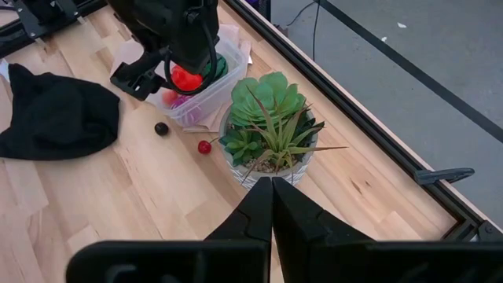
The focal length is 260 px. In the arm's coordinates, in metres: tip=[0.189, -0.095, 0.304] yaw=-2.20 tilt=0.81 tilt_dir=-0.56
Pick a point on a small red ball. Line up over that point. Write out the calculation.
Small red ball: at (206, 146)
Going straight down, the gripper lands at: (273, 244)
Error right in the image ≈ -0.111 m
Error up in the image ≈ 0.159 m
Image right, in the arm's axes = (cos(yaw), sin(yaw)) = (cos(-2.20), sin(-2.20)) = (-0.589, -0.808)
Image up, in the arm's axes = (-sin(yaw), cos(yaw)) = (0.808, -0.589)
Move = error right × image right + error up × image up = -0.111 × (-0.589, -0.808) + 0.159 × (0.808, -0.589) = (0.194, -0.004) m
Goal = tip + move = (0.189, -0.095) + (0.194, -0.004) = (0.383, -0.099) m
Distance to move = √(0.194² + (-0.004)²) = 0.194 m
Lined up to begin with (within 0.02 m)? 0.194 ≥ 0.02, so no
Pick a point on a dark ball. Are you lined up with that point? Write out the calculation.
Dark ball: at (161, 128)
Going straight down, the gripper lands at: (273, 244)
Error right in the image ≈ -0.197 m
Error up in the image ≈ 0.198 m
Image right, in the arm's axes = (cos(yaw), sin(yaw)) = (cos(-2.20), sin(-2.20)) = (-0.589, -0.808)
Image up, in the arm's axes = (-sin(yaw), cos(yaw)) = (0.808, -0.589)
Move = error right × image right + error up × image up = -0.197 × (-0.589, -0.808) + 0.198 × (0.808, -0.589) = (0.276, 0.043) m
Goal = tip + move = (0.189, -0.095) + (0.276, 0.043) = (0.465, -0.052) m
Distance to move = √(0.276² + 0.043²) = 0.279 m
Lined up (within 0.02 m)? 0.279 ≥ 0.02, so no
